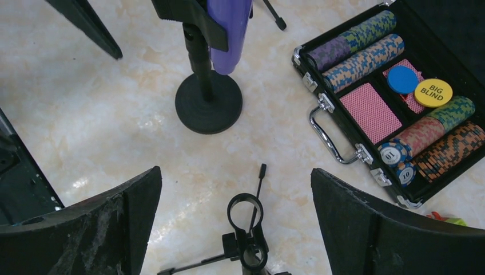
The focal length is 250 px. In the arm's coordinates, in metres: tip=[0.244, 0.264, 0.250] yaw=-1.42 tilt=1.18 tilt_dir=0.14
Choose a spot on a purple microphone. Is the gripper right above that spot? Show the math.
Purple microphone: at (229, 11)
Going straight down, the gripper lands at: (231, 201)
Error right in the image ≈ -0.007 m
Error up in the image ≈ 0.109 m
Image right, in the arm's axes = (cos(yaw), sin(yaw)) = (cos(-1.42), sin(-1.42)) = (0.150, -0.989)
Image up, in the arm's axes = (-sin(yaw), cos(yaw)) = (0.989, 0.150)
Move = error right × image right + error up × image up = -0.007 × (0.150, -0.989) + 0.109 × (0.989, 0.150) = (0.107, 0.023) m
New position = tip + move = (0.244, 0.264) + (0.107, 0.023) = (0.351, 0.287) m
Length of the move = √(0.107² + 0.023²) = 0.109 m
Lined up (within 0.02 m)? 0.109 ≥ 0.02, so no
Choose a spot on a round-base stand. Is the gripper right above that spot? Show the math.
Round-base stand: at (207, 117)
Going straight down, the gripper lands at: (231, 201)
Error right in the image ≈ -0.039 m
Error up in the image ≈ 0.126 m
Image right, in the arm's axes = (cos(yaw), sin(yaw)) = (cos(-1.42), sin(-1.42)) = (0.150, -0.989)
Image up, in the arm's axes = (-sin(yaw), cos(yaw)) = (0.989, 0.150)
Move = error right × image right + error up × image up = -0.039 × (0.150, -0.989) + 0.126 × (0.989, 0.150) = (0.119, 0.057) m
New position = tip + move = (0.244, 0.264) + (0.119, 0.057) = (0.363, 0.321) m
Length of the move = √(0.119² + 0.057²) = 0.132 m
Lined up (within 0.02 m)? 0.132 ≥ 0.02, so no
